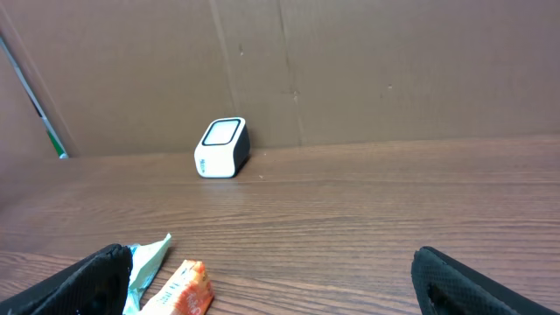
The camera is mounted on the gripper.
how much further forward from the gripper tips to the small orange packet near (184, 297)
Roughly is fine. 11 centimeters
Can you see if the small orange packet near (184, 297) is left of the fingertips? Yes
From what the wrist cam shows, up or down to be dead-on the small orange packet near (184, 297)? Down
